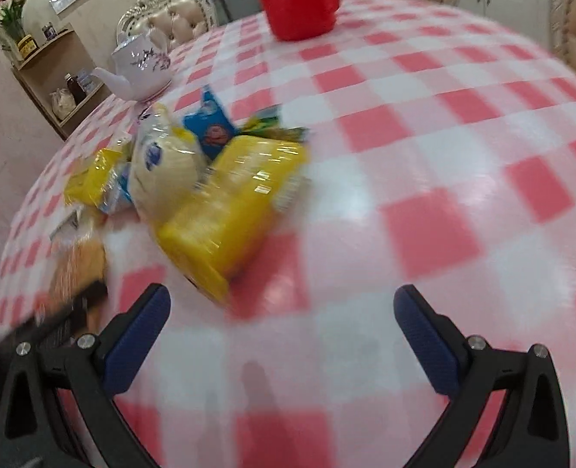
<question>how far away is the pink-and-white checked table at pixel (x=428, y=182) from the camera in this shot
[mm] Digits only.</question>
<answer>166</answer>
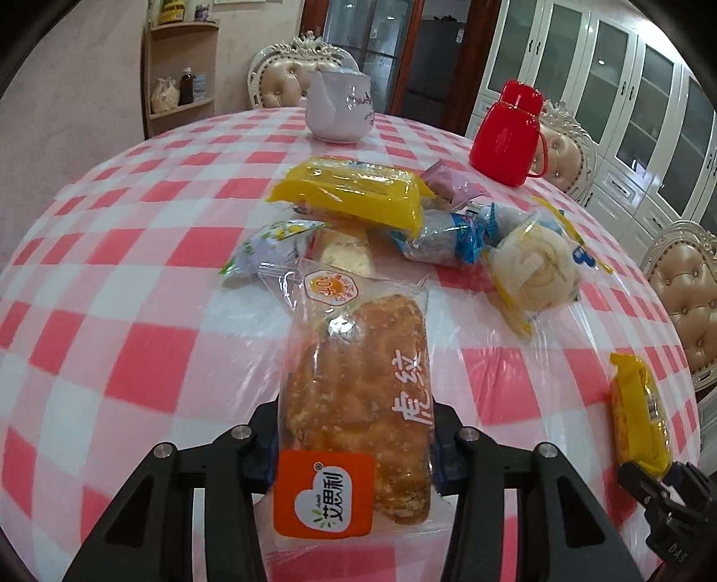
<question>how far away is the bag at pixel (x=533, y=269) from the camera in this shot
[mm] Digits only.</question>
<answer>165</answer>
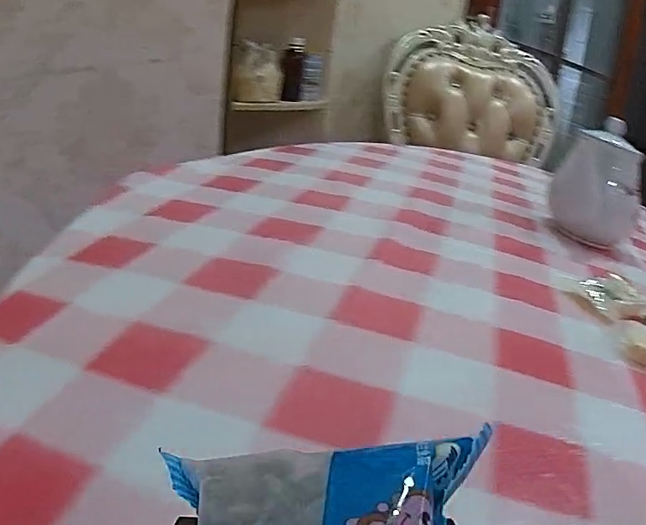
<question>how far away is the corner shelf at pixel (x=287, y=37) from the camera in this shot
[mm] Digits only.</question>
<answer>1242</answer>
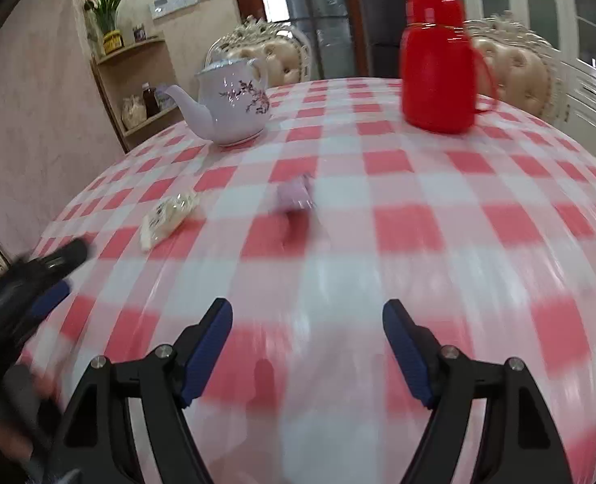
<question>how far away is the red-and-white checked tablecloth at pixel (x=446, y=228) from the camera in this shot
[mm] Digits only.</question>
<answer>180</answer>
